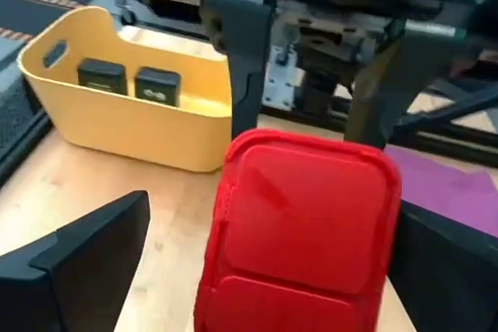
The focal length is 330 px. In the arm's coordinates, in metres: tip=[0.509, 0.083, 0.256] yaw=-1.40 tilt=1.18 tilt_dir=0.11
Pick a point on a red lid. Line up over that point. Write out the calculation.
Red lid: pixel (306, 220)
Spot straight below the gripper: (256, 210)
Offset right in the picture: about 0.009 m
Offset up in the picture: about -0.016 m
Picture right, in the arm's axes = (cos(yaw), sin(yaw)) = (cos(-1.40), sin(-1.40)) = (0.170, -0.985)
Picture up, in the arm's axes = (-sin(yaw), cos(yaw)) = (0.985, 0.170)
Move = offset right * picture right + offset up * picture up = 0.009 * (0.170, -0.985) + (-0.016) * (0.985, 0.170) = (-0.014, -0.012) m
Goal = tip + move = (0.509, 0.083) + (-0.014, -0.012) = (0.495, 0.071) m
Distance to move = sqrt((-0.014)^2 + (-0.012)^2) = 0.018 m
Already lined up (within 0.02 m)? 0.018 < 0.02, so yes
